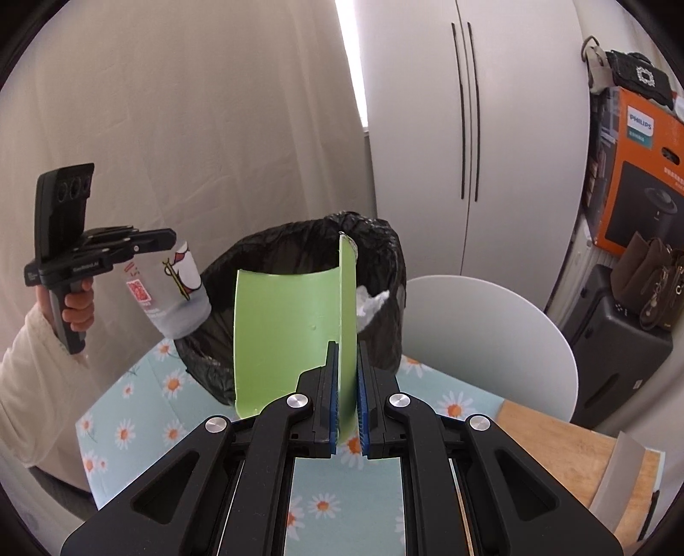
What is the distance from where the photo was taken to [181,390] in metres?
0.37

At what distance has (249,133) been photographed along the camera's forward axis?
69.3 cm

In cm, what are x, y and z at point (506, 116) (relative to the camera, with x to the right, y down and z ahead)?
(62.6, -63.5, 69.4)

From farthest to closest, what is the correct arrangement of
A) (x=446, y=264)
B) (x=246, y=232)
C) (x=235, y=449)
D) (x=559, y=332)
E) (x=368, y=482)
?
(x=446, y=264) → (x=246, y=232) → (x=559, y=332) → (x=368, y=482) → (x=235, y=449)

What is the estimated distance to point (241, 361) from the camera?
5.85 inches

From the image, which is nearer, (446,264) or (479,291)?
(479,291)

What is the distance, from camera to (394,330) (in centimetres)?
21.5

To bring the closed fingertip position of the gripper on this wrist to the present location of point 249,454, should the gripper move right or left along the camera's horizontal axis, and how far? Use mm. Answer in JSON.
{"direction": "left", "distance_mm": 24}

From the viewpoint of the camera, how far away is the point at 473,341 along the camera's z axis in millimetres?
379

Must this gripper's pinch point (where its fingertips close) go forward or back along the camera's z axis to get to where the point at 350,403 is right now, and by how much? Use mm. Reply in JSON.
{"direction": "back", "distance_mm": 33}

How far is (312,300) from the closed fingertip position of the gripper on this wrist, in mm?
35

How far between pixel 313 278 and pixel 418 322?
32.6 centimetres

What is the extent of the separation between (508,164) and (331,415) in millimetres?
1122

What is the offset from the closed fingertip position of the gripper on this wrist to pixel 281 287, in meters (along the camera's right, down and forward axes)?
(-0.037, -0.035, 0.024)

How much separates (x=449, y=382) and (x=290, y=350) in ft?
0.92

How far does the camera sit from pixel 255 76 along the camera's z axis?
61.1cm

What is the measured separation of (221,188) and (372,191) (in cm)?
85.3

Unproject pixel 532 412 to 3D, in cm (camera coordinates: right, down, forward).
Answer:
(24.7, 16.6, 24.3)

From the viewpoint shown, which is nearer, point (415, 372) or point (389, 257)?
point (389, 257)

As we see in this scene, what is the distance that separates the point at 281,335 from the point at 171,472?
104 mm

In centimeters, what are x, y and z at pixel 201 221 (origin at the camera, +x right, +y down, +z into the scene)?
(-40.8, -18.4, 68.1)

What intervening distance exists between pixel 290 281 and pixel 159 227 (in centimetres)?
64.8

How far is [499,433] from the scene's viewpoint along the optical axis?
0.06 metres

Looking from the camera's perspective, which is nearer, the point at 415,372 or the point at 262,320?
the point at 262,320

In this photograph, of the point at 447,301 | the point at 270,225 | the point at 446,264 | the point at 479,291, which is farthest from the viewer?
the point at 446,264

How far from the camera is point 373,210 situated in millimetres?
1395

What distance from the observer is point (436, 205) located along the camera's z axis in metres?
1.15
